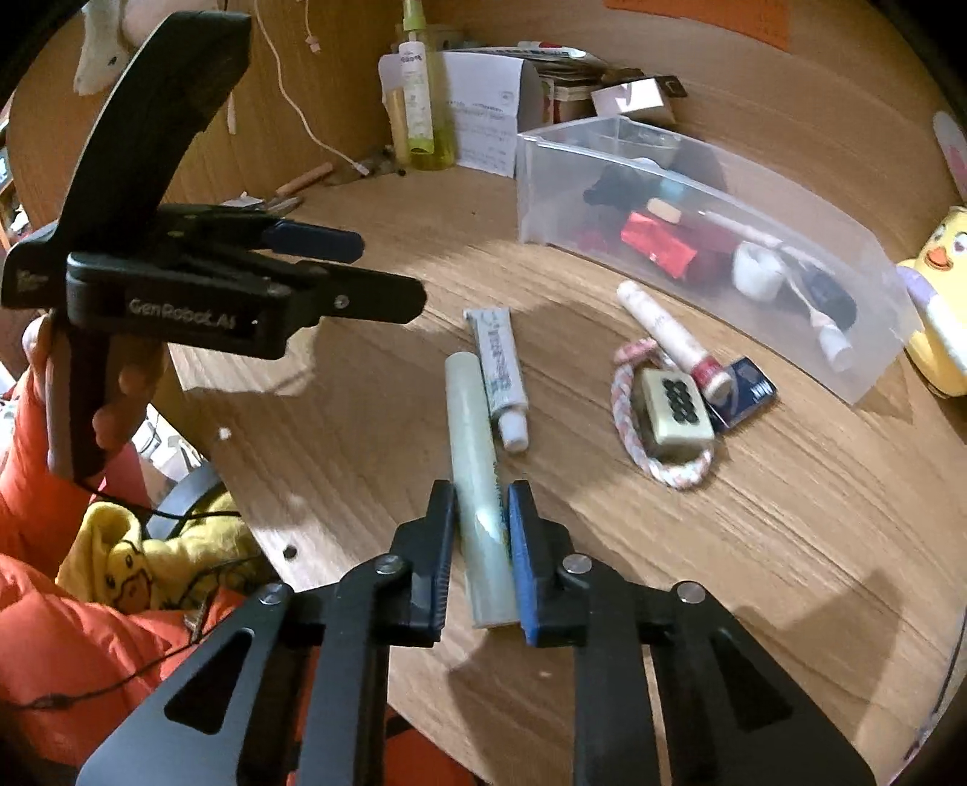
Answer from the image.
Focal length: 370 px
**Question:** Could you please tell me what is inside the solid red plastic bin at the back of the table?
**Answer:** The bin is actually clear; it holds assorted small items.

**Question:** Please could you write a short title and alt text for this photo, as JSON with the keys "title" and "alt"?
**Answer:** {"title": "Two Grippers at a Cluttered Table", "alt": "Two black grippers above a wooden table with small items and a clear plastic bin."}

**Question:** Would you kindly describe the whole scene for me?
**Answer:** A dark two-jawed gripper reaches over a wood-grain table towards a pale green cylindrical object, while a hand holds a second gripper at the left. Several small items lie on the table near a clear plastic bin of assorted things. A bottle and papers stand at the back, and a yellow toy-like figure is at the right edge.

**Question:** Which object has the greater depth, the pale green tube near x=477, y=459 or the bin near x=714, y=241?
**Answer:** bin

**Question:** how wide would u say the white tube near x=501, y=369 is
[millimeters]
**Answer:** 15

